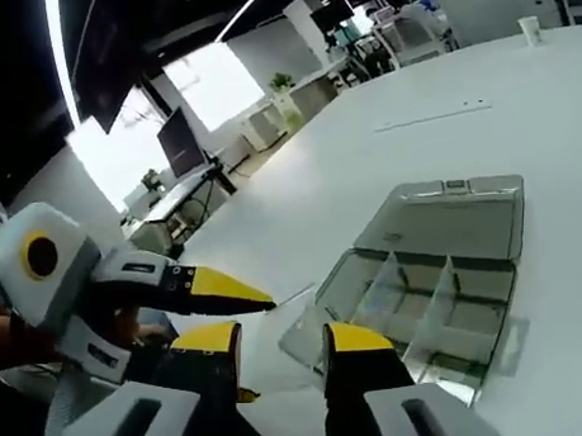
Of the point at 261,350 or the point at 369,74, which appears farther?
the point at 369,74

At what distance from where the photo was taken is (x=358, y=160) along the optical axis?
51.9 cm

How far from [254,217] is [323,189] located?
0.601ft

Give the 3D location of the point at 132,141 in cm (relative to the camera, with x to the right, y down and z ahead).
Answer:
(-263.1, -126.1, 375.9)

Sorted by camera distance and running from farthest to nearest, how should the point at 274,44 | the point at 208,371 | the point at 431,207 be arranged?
the point at 274,44, the point at 431,207, the point at 208,371

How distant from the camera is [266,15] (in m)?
4.830

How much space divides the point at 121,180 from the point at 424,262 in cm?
456.7

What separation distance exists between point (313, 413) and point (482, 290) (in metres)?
0.170

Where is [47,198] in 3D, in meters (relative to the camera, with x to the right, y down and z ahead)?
(-3.926, -0.252, 2.981)

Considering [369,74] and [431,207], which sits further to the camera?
[369,74]

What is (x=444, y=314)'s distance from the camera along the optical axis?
174mm

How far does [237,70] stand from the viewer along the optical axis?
486.8 cm

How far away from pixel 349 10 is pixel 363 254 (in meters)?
4.166

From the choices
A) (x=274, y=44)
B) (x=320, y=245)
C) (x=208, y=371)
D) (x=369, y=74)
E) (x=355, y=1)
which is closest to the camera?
(x=208, y=371)

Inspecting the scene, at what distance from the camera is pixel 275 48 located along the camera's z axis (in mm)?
5225

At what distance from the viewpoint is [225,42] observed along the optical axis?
469.5 centimetres

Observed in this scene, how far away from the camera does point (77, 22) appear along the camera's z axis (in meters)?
1.511

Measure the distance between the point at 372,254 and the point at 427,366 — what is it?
118 mm

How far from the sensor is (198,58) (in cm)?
445.5

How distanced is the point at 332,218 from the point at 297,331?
225mm

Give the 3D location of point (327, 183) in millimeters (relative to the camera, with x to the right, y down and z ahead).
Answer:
(73, -68, 520)

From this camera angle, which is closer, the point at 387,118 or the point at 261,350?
the point at 261,350

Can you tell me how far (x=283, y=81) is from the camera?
4.180 meters
